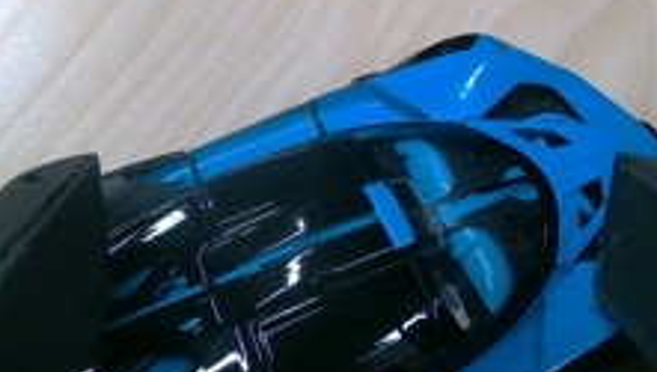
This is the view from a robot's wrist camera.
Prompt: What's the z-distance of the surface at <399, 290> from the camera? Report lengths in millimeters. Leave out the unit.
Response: 91

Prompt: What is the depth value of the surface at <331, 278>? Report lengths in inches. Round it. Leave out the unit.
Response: 4

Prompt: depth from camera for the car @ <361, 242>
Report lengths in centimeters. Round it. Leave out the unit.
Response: 9

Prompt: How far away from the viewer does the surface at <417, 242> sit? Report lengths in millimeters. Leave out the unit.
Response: 94

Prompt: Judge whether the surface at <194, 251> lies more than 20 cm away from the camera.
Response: no

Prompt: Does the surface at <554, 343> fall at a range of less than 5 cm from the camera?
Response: no

